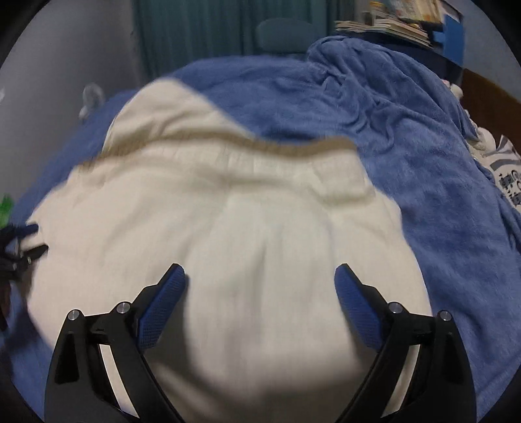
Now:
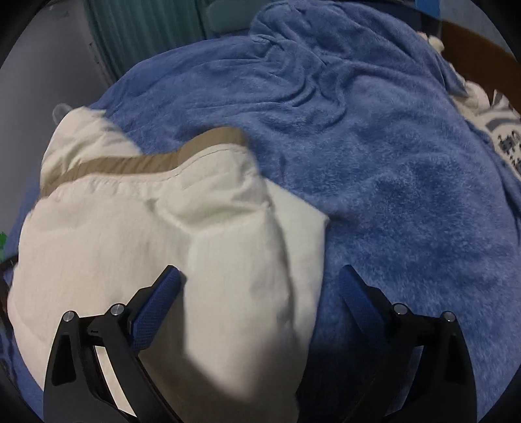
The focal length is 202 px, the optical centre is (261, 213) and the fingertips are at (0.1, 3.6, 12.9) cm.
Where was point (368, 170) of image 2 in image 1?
[416, 185]
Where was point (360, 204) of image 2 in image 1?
[416, 204]
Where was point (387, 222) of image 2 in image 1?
[431, 218]
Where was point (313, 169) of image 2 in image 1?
[383, 181]
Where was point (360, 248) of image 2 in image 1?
[415, 232]
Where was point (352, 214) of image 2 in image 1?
[412, 209]
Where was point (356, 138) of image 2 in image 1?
[407, 164]
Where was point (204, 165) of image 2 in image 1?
[338, 162]
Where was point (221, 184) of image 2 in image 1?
[353, 176]
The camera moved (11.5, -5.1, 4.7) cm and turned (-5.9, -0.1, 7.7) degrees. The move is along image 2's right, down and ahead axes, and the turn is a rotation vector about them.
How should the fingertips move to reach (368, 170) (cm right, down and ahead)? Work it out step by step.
Same point in image 1: (416, 185)
Lens distortion: too large to triangulate
Estimated depth ≈ 17.2 cm
Right of the camera ≈ 10.4 cm
Down from the camera ≈ -4.2 cm
Offset = (right, down, depth) - fingertips = (10.4, -4.2, 17.2) - (0.1, 3.6, 12.9) = (10.3, -7.8, 4.3) cm
Would closing now pinch that exact spot? no
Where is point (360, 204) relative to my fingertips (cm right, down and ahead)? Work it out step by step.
Same point in image 1: (416, 204)
Lens distortion: too large to triangulate
Estimated depth ≈ 15.4 cm
Right of the camera ≈ 8.3 cm
Down from the camera ≈ -0.8 cm
Offset = (right, down, depth) - fingertips = (8.3, -0.8, 15.4) - (0.1, 3.6, 12.9) = (8.2, -4.4, 2.5) cm
Would closing now pinch that exact spot? no
